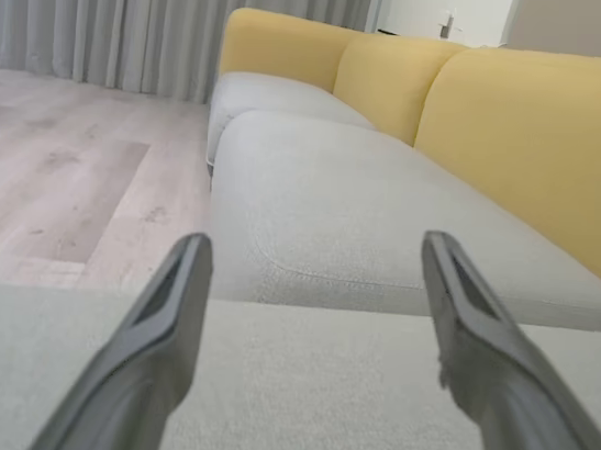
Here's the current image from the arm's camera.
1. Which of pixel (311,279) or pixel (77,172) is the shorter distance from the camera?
It's pixel (311,279).
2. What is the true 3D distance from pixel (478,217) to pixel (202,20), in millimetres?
They're about 3072mm apart.
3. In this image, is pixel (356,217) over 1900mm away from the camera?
nope
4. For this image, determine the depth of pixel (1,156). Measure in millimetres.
1820mm from the camera.
